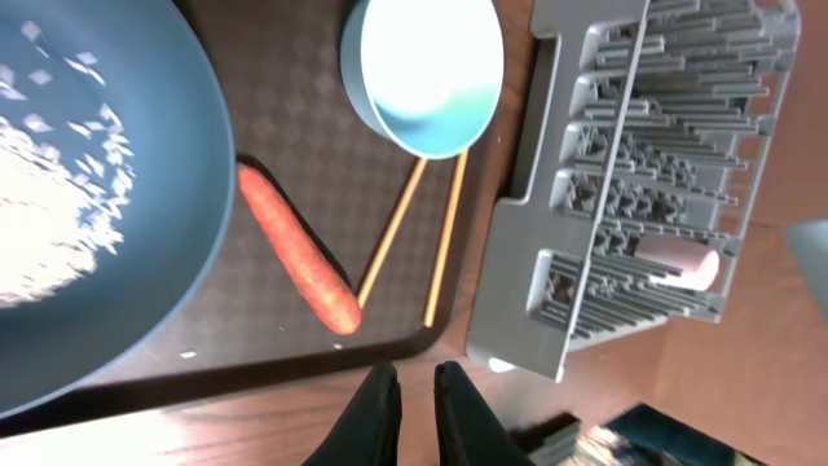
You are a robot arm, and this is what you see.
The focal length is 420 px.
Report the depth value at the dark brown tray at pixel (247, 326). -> 27.0 cm.
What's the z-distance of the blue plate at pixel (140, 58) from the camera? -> 18.7 cm.
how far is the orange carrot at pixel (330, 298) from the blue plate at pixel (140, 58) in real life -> 16.4 cm.
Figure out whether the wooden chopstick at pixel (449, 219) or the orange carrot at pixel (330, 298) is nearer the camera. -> The orange carrot.
